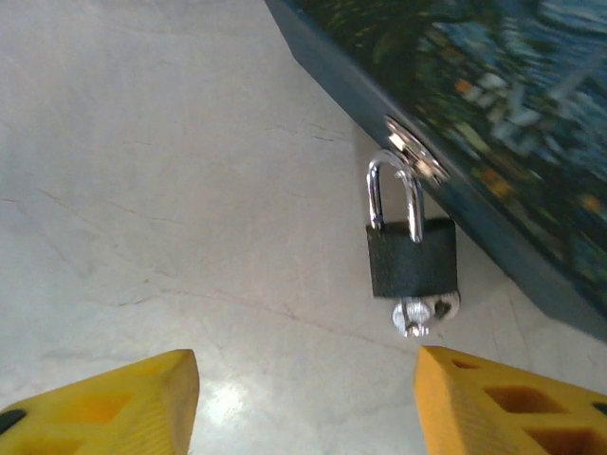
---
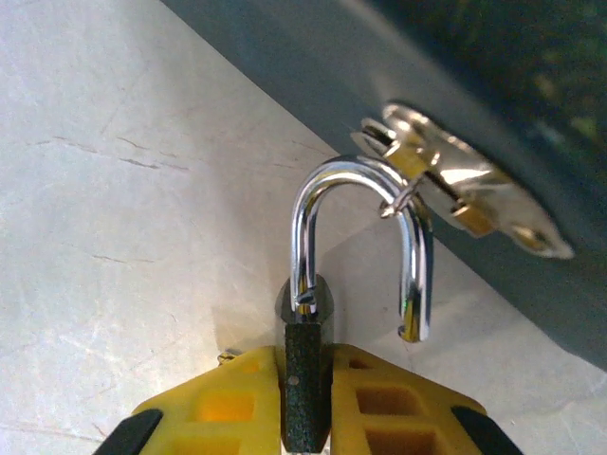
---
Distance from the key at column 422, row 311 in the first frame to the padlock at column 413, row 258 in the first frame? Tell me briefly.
3.2cm or so.
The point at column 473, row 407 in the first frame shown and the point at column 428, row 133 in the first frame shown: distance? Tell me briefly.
Just about 5.6cm.
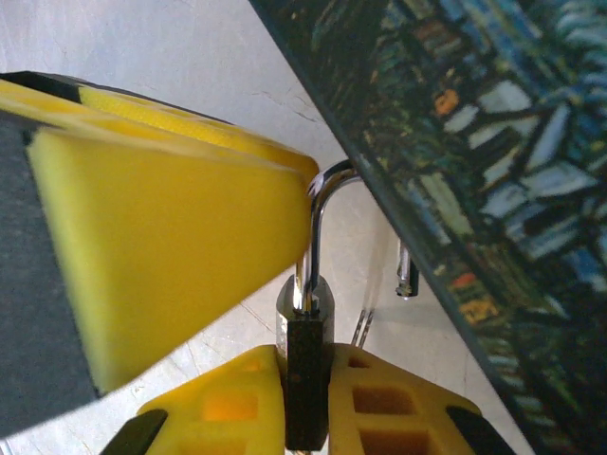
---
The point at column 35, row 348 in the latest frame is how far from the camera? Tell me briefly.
4.7cm or so.
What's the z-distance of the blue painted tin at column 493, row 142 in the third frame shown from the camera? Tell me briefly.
It's 4.0cm away.
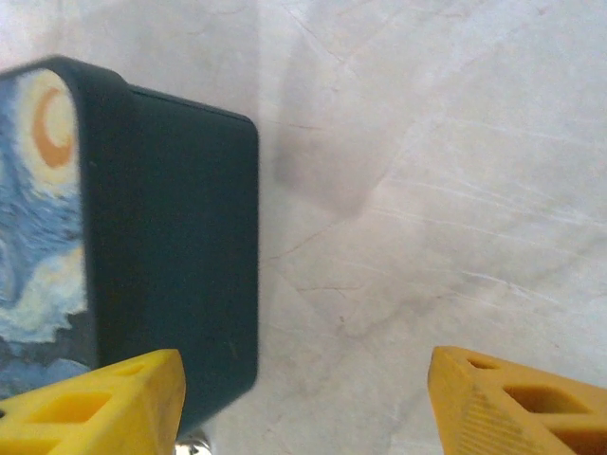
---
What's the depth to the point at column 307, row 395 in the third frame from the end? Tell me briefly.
I'd estimate 7.3cm.
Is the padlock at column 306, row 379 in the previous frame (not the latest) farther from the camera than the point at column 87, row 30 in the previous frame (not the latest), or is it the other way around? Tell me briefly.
The point at column 87, row 30 in the previous frame (not the latest), by depth.
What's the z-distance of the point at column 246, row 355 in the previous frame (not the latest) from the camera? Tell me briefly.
Close to 8.5cm.
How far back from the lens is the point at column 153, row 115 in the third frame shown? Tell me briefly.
I'd estimate 8.5cm.
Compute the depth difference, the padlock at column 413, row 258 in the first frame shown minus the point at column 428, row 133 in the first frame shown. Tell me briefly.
4.7cm behind.
